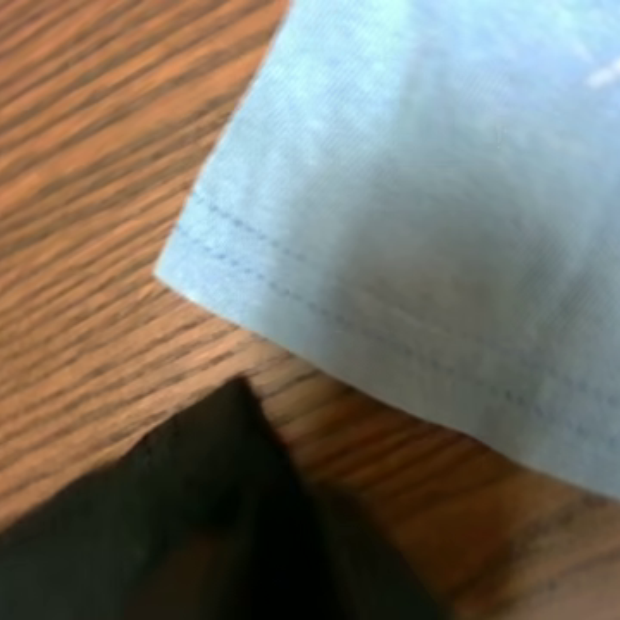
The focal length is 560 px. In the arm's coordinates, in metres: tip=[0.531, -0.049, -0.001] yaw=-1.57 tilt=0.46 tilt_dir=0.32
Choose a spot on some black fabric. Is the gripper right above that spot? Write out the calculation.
Black fabric: pixel (119, 534)
Spot straight below the gripper: (285, 507)
Gap right in the image ≈ -0.031 m
Gap up in the image ≈ -0.007 m
Image right, in the arm's axes = (cos(yaw), sin(yaw)) = (cos(-1.57), sin(-1.57)) = (0.001, -1.000)
Image up, in the arm's axes = (-sin(yaw), cos(yaw)) = (1.000, 0.001)
Move = gap right · image right + gap up · image up = -0.031 · (0.001, -1.000) + (-0.007) · (1.000, 0.001) = (-0.007, 0.031) m
Target = tip + move = (0.531, -0.049) + (-0.007, 0.031) = (0.524, -0.018) m
Length of the move = √((-0.007)² + 0.031²) = 0.032 m
Lined up (within 0.02 m)? 0.032 ≥ 0.02, so no
